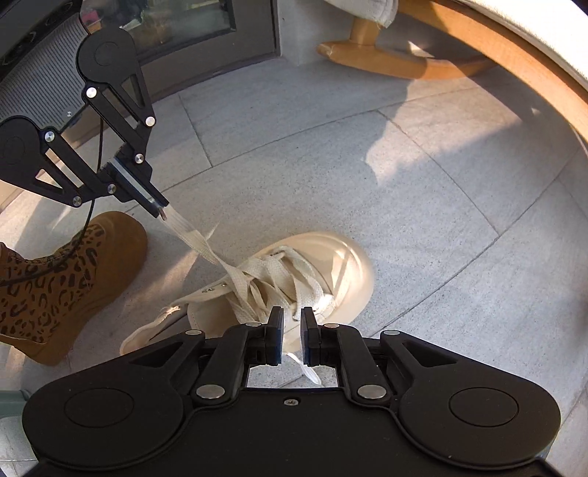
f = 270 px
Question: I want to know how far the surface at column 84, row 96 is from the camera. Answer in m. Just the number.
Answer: 0.117

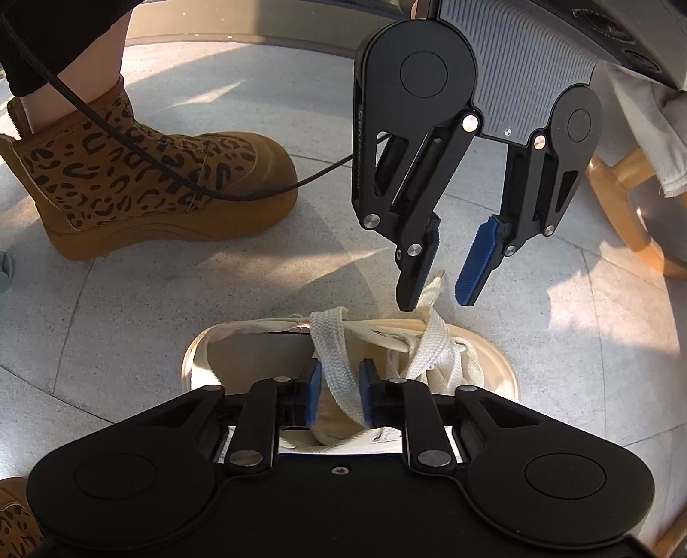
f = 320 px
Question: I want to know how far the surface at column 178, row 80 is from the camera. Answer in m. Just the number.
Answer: 0.362

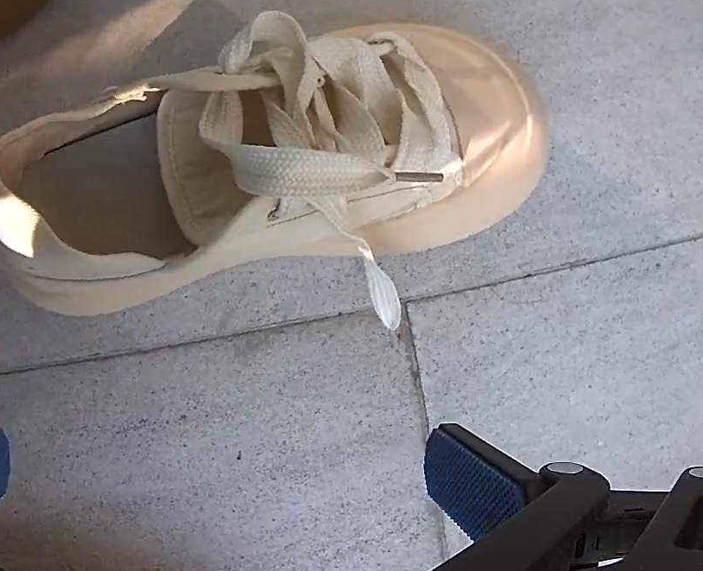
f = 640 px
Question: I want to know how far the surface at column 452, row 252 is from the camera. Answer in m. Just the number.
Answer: 0.314

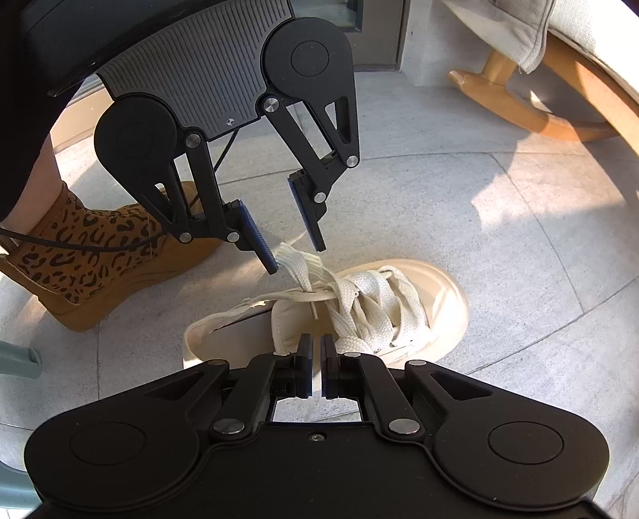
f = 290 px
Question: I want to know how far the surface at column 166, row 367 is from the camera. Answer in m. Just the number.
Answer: 0.262

